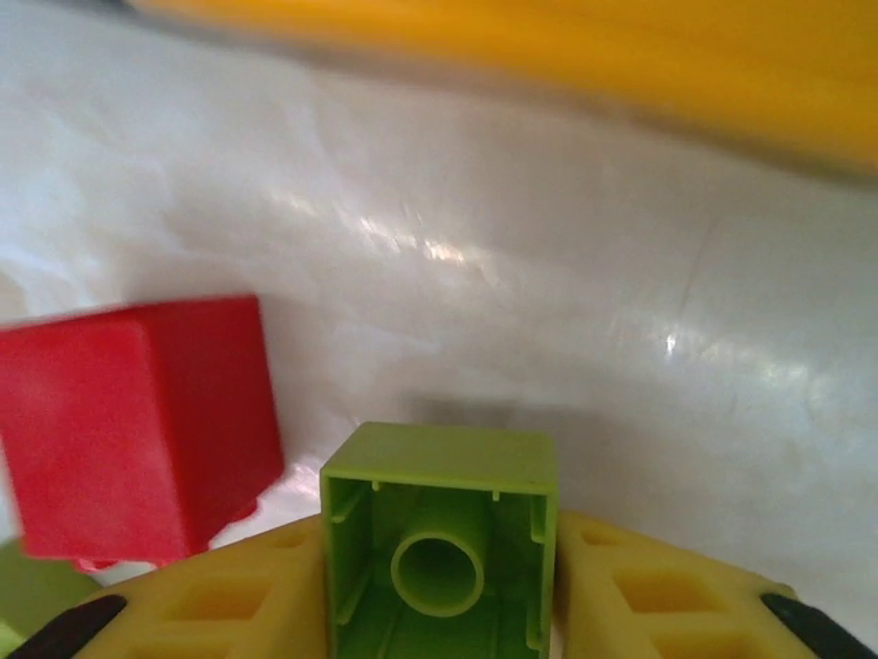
(1) Which edge of the image, right or left, should be trimmed inward to remove the red block at 139,422 while keeping the lime green brick at 441,515?
Solution: left
(2) With sorted(objs, key=lambda o: -o.x), would the red block at 139,422 appear before or after a detection at the image's centre column?
Solution: after
